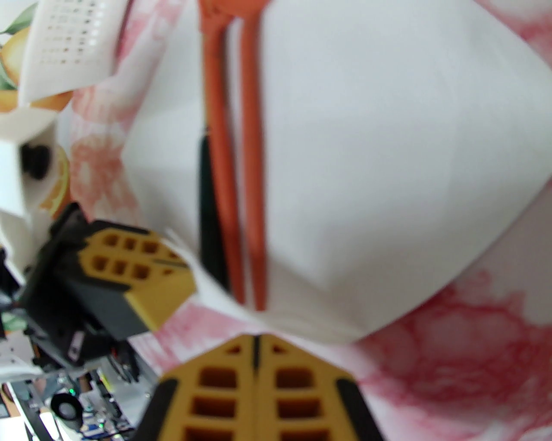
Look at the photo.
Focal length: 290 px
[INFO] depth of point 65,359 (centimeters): 12
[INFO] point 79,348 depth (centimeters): 14
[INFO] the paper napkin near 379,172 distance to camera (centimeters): 8
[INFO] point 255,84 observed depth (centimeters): 11
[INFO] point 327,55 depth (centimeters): 9
